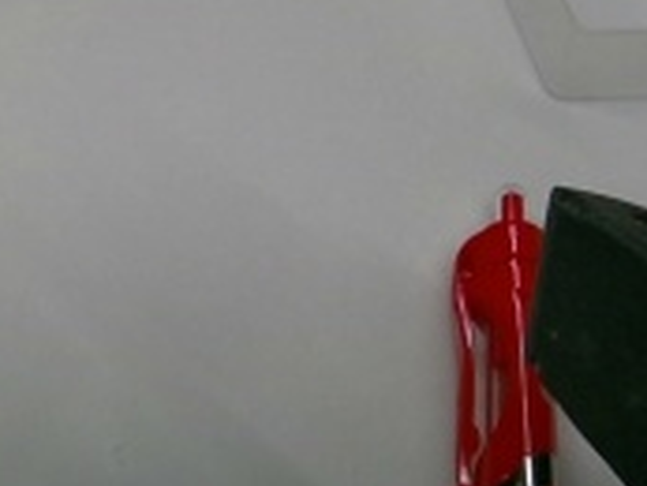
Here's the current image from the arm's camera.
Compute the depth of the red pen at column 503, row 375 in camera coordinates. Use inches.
5.6
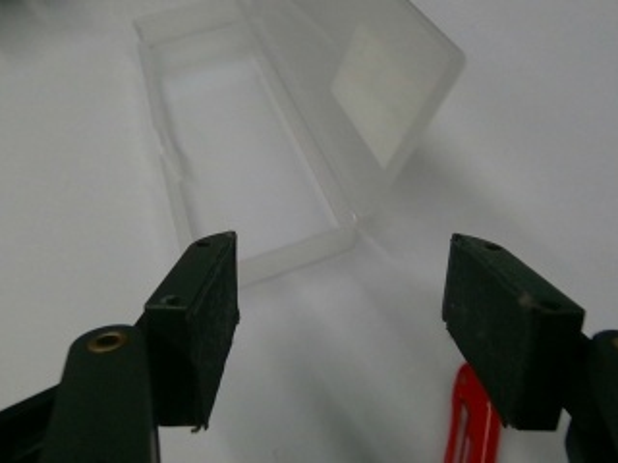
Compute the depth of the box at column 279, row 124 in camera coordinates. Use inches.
9.3
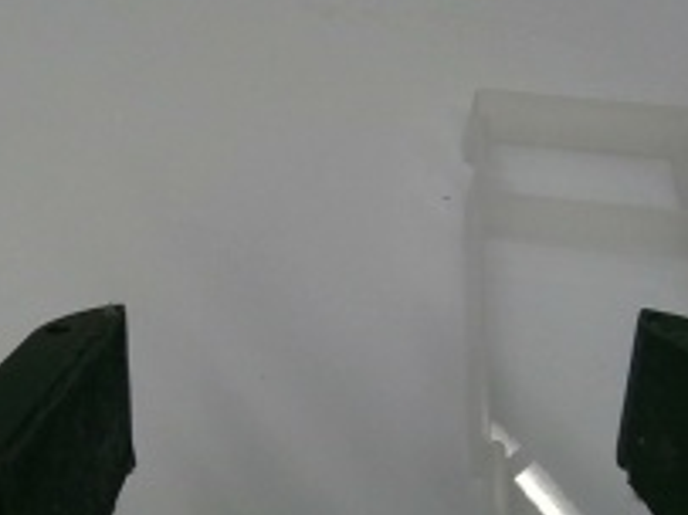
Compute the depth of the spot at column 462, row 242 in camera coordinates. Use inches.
8.8
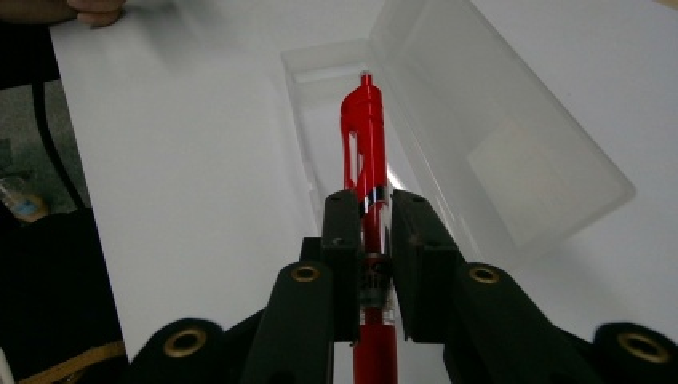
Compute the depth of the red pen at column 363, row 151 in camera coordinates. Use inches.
4.1
